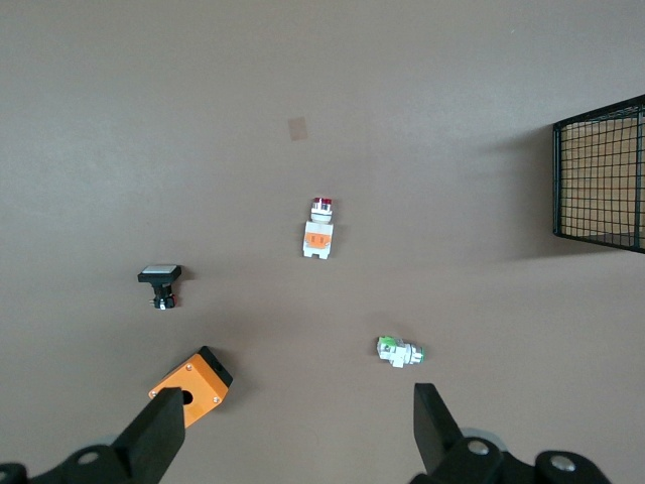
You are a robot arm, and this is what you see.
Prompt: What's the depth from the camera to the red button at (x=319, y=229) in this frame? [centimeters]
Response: 53.7 cm.

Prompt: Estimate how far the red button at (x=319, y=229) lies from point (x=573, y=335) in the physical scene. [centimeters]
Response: 40.8 cm.

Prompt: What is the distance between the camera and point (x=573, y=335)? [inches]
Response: 22.6 in.

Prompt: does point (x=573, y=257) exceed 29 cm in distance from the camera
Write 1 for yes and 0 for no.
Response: 1

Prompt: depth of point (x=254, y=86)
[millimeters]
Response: 530 mm.

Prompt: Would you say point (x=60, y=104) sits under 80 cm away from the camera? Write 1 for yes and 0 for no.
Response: 1

